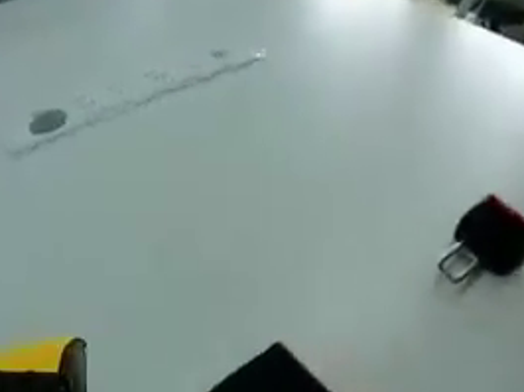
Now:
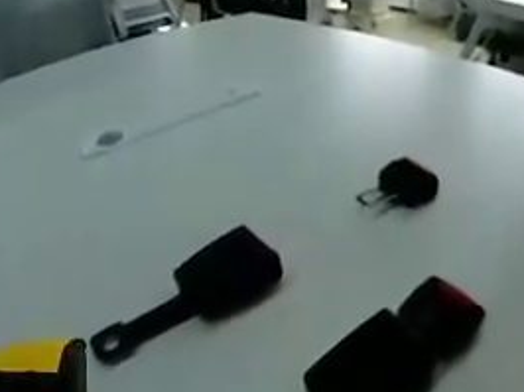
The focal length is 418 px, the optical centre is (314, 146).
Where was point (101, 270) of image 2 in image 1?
hidden
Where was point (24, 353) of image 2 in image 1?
on the gripper
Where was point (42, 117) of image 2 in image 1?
out of view
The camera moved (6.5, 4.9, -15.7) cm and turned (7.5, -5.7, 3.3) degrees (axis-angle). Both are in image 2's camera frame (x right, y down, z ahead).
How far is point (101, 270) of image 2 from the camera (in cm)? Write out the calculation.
Same point in image 1: hidden, so can't triangulate
Depth ~ 31.0 cm
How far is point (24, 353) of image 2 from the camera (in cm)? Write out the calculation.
Same point in image 1: it moves with the camera, so can't triangulate
Depth ~ 7.6 cm
